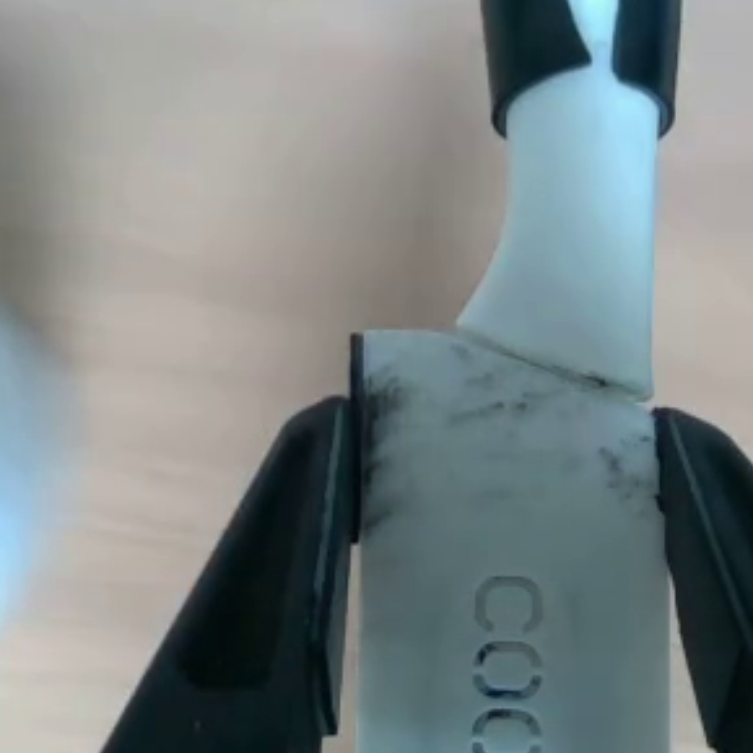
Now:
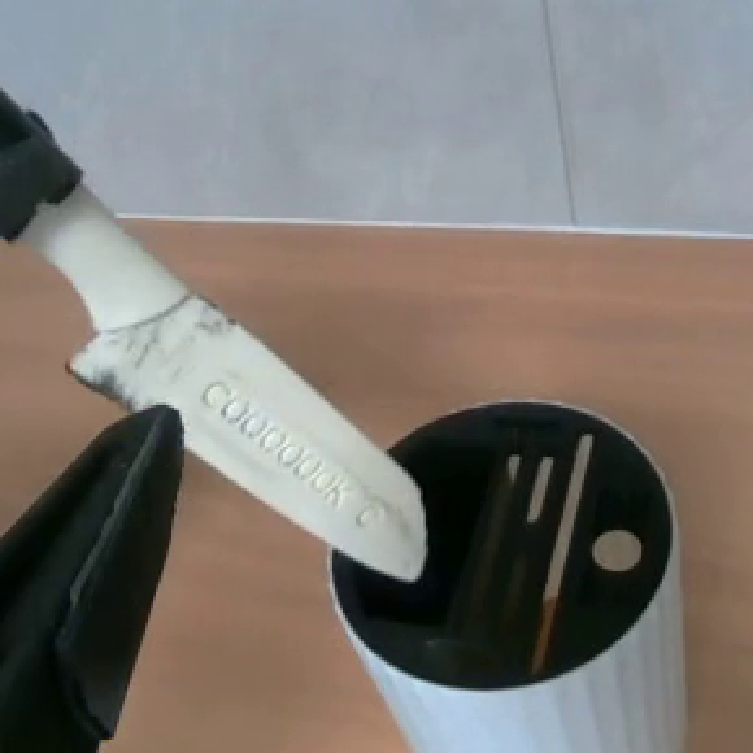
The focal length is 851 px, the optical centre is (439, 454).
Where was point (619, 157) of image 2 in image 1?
out of view
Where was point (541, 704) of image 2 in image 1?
out of view
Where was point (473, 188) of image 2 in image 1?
out of view
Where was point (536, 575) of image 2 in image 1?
out of view
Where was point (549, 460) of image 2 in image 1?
out of view
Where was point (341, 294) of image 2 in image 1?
out of view
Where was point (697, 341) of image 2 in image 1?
out of view
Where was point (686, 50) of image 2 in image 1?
out of view
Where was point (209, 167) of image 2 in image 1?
out of view
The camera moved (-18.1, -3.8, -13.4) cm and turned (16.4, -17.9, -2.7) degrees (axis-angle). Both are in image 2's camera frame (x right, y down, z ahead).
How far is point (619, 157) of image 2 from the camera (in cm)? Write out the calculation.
In image 1: out of view, so can't triangulate
Depth ≈ 74.2 cm
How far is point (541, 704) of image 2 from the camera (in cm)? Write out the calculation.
In image 1: out of view, so can't triangulate
Depth ≈ 31.4 cm
